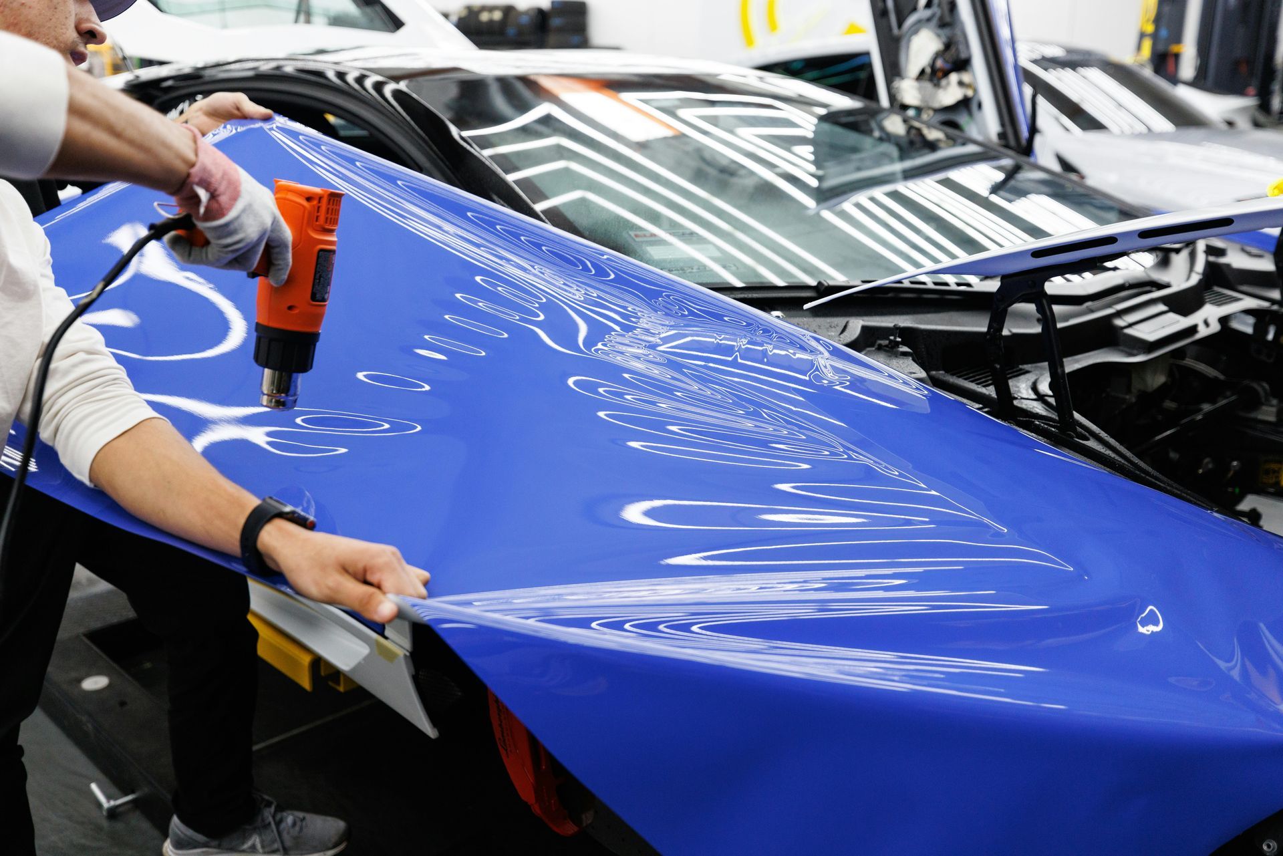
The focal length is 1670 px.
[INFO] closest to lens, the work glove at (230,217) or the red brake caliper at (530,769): the work glove
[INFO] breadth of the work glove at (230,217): 0.11 meters
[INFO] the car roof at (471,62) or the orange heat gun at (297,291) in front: the orange heat gun
